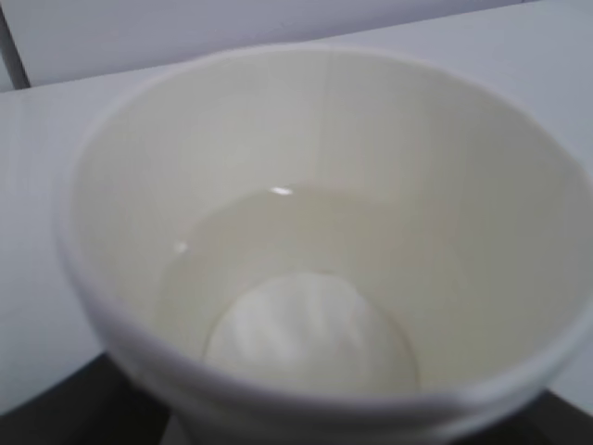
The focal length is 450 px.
Estimate the distance between the camera and pixel (10, 249).
(A) 0.203 m (B) 0.023 m (C) 0.048 m (D) 0.099 m
(A) 0.203 m
